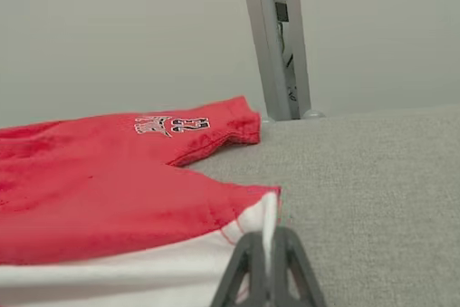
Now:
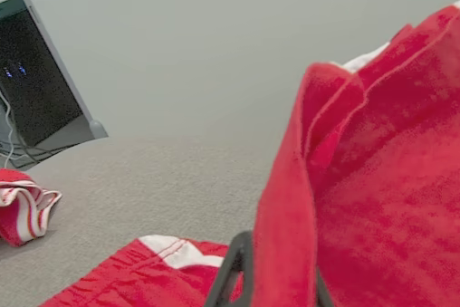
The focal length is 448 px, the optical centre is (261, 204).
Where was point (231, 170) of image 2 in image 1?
out of view
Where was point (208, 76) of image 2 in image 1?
out of view
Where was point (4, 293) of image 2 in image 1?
out of view
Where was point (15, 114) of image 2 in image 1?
out of view
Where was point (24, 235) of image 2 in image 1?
out of view
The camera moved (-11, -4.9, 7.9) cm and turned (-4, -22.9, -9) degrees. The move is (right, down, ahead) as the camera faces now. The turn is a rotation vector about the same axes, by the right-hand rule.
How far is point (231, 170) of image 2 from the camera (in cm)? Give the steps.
Match in image 1: out of view, so can't triangulate
Depth by eye ≈ 38.2 cm
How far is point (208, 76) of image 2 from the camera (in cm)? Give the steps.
Match in image 1: out of view, so can't triangulate
Depth by eye ≈ 78.9 cm
